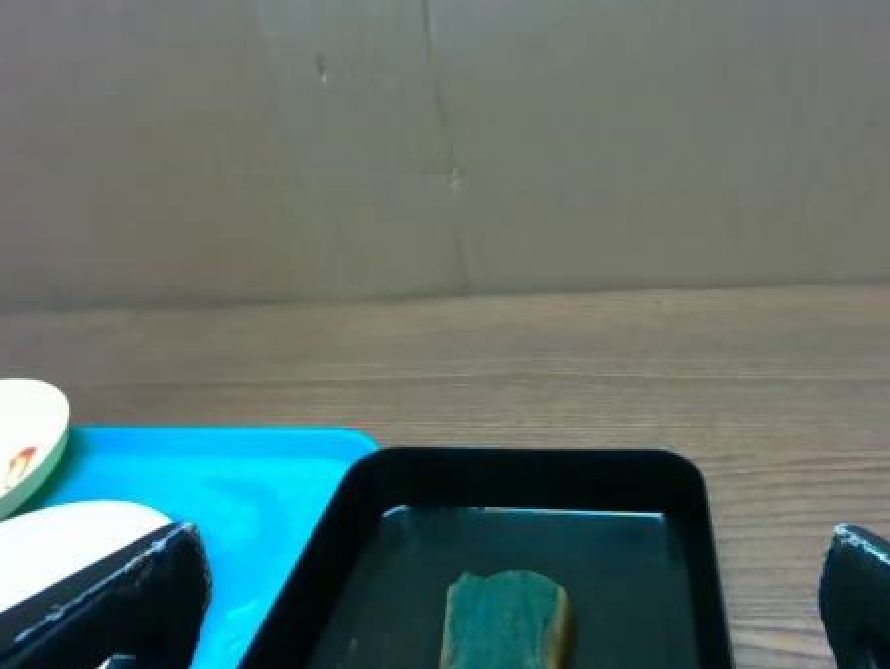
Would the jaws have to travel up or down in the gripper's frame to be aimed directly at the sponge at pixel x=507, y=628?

down

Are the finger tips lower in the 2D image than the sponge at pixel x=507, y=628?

no

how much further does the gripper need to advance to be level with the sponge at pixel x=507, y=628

about 11.5 cm

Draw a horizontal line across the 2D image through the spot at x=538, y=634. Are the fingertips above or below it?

above

